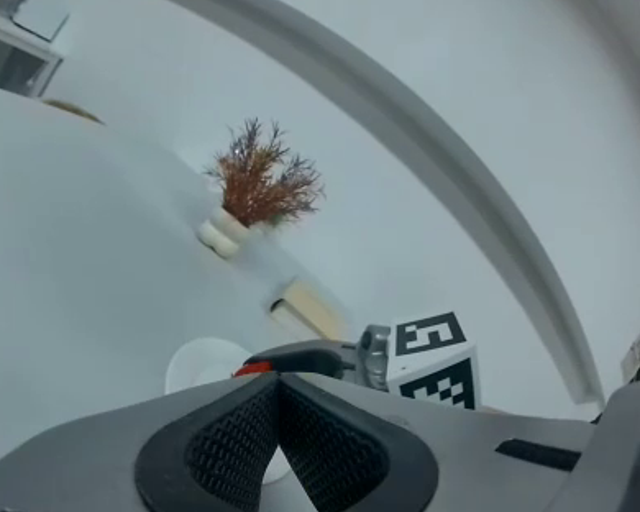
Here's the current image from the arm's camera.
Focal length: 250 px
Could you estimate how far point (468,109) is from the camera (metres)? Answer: Around 0.746 metres.
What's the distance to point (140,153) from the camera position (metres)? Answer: 0.554 metres.
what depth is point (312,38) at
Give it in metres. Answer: It's 0.785 metres away.
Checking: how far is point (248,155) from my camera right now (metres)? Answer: That's 0.411 metres.
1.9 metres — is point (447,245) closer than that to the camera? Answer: Yes.
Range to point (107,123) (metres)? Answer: Its depth is about 0.823 metres.
